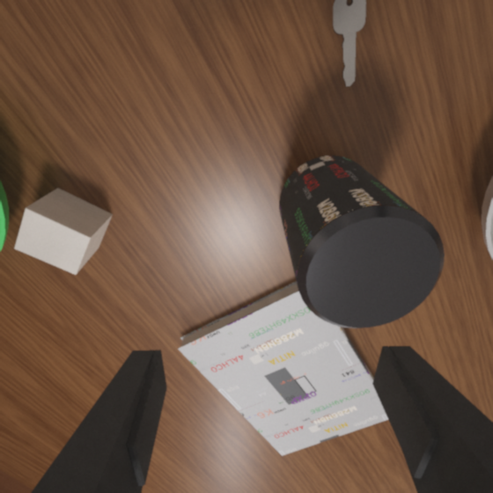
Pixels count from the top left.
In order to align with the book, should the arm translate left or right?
right
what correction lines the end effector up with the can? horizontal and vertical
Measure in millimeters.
46mm to the right / 9mm up
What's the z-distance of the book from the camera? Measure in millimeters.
329mm
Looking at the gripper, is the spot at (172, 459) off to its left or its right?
left
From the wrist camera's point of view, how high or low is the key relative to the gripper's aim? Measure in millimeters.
107mm up
